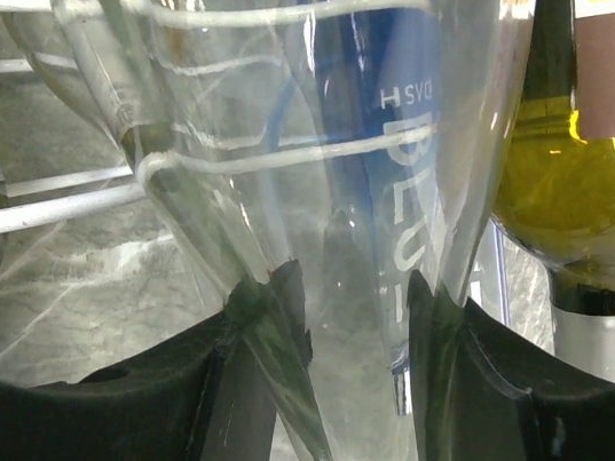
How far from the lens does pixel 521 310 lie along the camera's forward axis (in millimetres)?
344

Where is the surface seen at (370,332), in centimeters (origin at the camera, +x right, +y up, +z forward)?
(1.5, -2.4, 11.6)

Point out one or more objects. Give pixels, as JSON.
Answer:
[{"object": "wine bottle", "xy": [344, 122]}]

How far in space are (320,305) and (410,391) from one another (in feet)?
0.099

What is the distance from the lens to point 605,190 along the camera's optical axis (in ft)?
0.368

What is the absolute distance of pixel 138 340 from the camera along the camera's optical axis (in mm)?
224

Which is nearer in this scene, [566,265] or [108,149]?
[566,265]

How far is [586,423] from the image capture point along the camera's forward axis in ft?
0.135

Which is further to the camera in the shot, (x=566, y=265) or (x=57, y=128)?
(x=57, y=128)

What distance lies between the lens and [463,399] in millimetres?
98

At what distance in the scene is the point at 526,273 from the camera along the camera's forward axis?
341 millimetres

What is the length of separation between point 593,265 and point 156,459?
11.6 centimetres

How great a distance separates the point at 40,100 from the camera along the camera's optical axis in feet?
0.642

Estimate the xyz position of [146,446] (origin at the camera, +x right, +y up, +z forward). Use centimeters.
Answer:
(-1.9, -2.6, 6.4)

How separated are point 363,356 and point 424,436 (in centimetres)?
2.6

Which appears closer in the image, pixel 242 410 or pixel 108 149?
pixel 242 410

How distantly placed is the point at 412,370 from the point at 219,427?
1.87 inches

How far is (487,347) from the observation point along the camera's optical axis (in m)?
0.087
